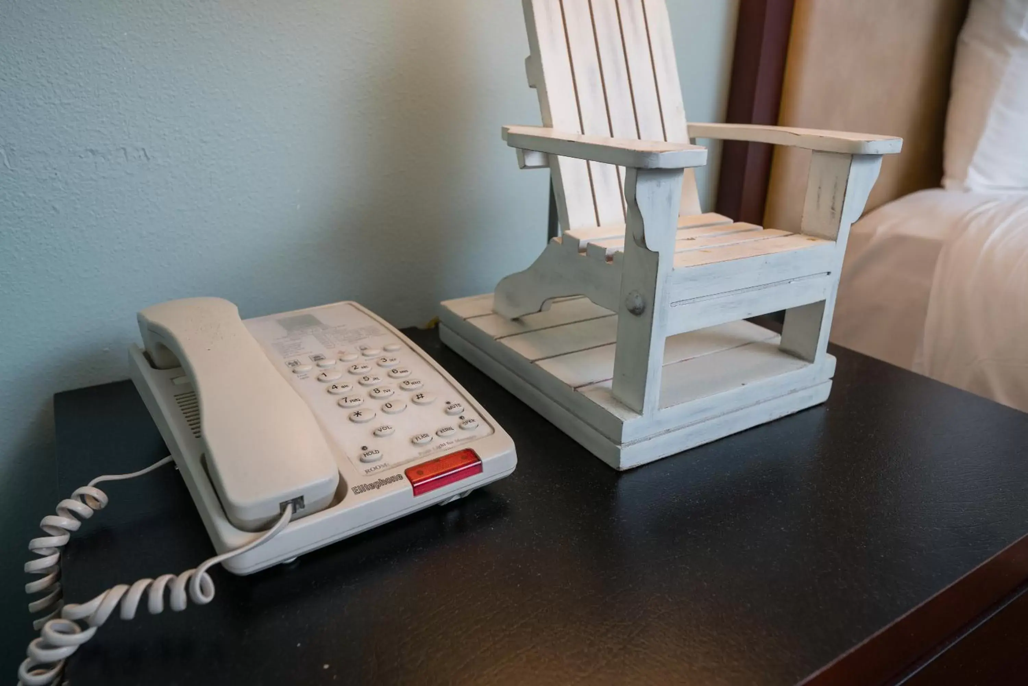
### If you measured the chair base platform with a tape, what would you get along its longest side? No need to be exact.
27 cm

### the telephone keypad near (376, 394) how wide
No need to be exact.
8 cm

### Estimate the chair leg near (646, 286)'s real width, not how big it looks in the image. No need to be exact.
3 cm

